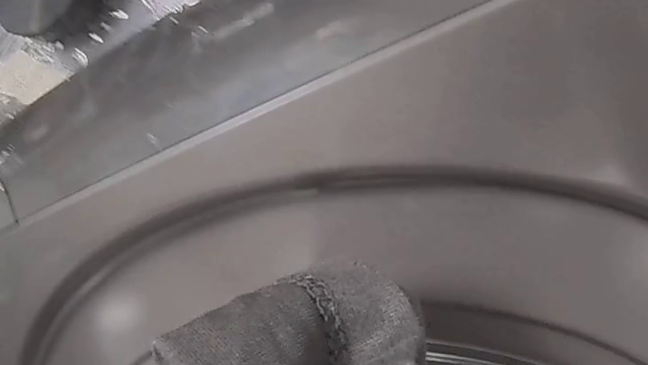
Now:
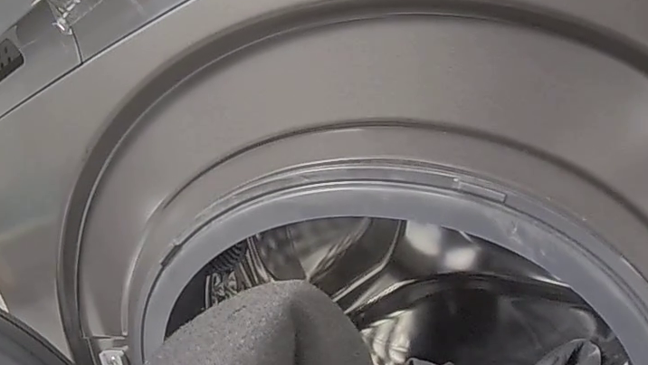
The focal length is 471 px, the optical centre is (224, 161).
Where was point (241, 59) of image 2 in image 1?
[205, 228]
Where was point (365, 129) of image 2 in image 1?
hidden
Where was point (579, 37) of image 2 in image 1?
[605, 205]
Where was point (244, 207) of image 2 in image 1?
out of view
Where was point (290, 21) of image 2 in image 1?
[262, 191]
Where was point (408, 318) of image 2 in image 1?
out of view
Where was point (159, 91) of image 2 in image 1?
[111, 258]
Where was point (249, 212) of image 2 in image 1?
out of view
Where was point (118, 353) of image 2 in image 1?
out of view
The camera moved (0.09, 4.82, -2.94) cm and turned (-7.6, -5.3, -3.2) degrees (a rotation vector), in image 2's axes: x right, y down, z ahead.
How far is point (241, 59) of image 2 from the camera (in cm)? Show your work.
In image 1: (205, 228)
Lens distortion: small
Without the rotation = (205, 228) rotated by (7.6, 5.3, 3.2) degrees = (247, 165)
Parallax in y = 165 - 59 = 106 px
Pixels from centre = 165 - 161 = 4 px
Depth = (focal length * move down - pixels from centre * move ahead) / parallax = (471 * 4.82 - 4 * (-2.94)) / 106 = (2270.22 - (-11.76)) / 106 = 2281.98 / 106 = 21.5 cm
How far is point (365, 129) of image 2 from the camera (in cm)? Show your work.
In image 1: hidden, so can't triangulate
Depth ≈ 19.6 cm
